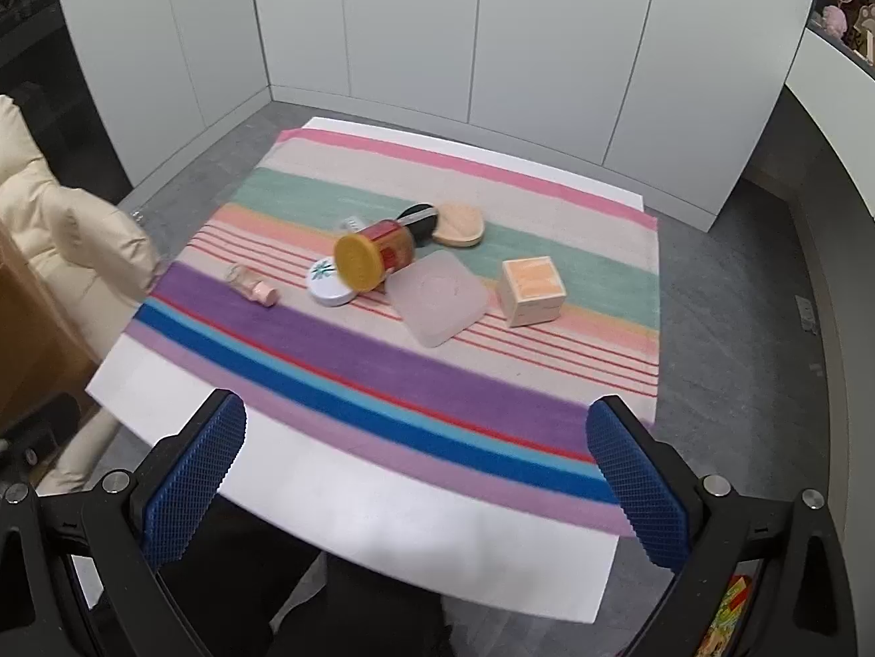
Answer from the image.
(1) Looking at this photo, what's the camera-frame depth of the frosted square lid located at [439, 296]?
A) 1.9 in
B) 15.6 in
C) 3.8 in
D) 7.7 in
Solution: B) 15.6 in
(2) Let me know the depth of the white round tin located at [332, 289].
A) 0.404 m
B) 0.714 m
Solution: A) 0.404 m
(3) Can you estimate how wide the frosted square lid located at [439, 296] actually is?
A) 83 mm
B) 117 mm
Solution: A) 83 mm
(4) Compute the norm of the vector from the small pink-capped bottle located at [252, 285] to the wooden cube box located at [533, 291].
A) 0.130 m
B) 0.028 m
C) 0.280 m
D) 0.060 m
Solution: C) 0.280 m
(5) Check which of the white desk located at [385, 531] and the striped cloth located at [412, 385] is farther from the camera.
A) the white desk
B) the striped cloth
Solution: B) the striped cloth
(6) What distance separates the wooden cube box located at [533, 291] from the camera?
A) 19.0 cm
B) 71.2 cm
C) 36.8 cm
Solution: C) 36.8 cm
